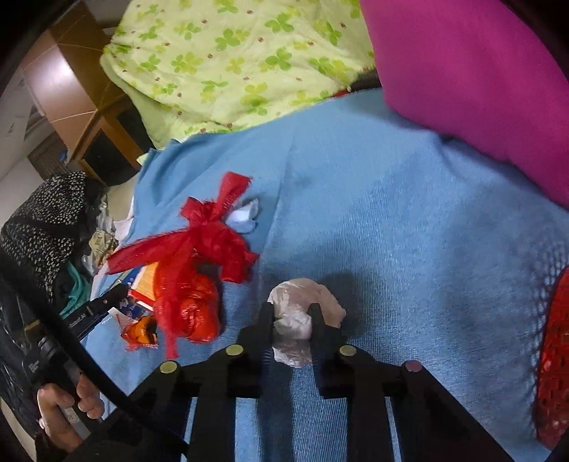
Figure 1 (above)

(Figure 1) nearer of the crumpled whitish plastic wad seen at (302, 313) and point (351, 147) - The crumpled whitish plastic wad seen at (302, 313)
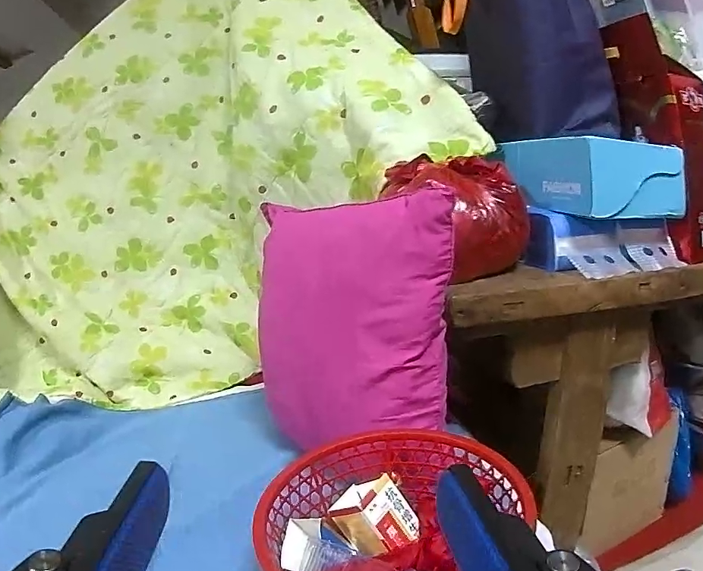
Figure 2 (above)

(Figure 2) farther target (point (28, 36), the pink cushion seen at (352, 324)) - Point (28, 36)
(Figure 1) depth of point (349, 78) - 0.487 metres
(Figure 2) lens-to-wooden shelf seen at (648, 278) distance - 0.581 metres
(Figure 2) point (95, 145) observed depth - 1.138 metres
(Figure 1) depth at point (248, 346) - 0.085 metres
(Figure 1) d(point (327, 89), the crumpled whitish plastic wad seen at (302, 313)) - 0.670 metres
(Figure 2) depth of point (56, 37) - 3.058 metres
